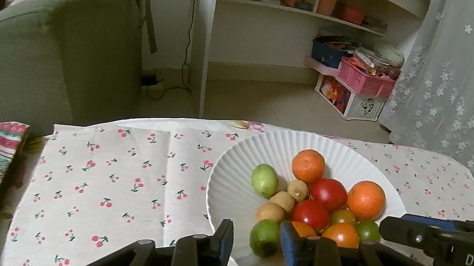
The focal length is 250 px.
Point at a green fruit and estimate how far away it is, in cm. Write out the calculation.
Position in the image: (265, 238)
Endpoints: (265, 219), (265, 257)
Span in pixels = 257 - 219 = 38 px
Actual span ≈ 3.0 cm
Depth = focal length · actual span / span in pixels = 250 · 3.0 / 38 = 19.7 cm
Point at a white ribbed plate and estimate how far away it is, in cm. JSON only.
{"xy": [231, 197], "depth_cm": 23.0}
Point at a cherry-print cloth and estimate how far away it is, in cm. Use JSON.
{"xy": [101, 188], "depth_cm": 24.1}
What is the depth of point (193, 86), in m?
0.94
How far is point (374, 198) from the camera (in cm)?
22.8
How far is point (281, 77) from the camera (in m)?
1.33
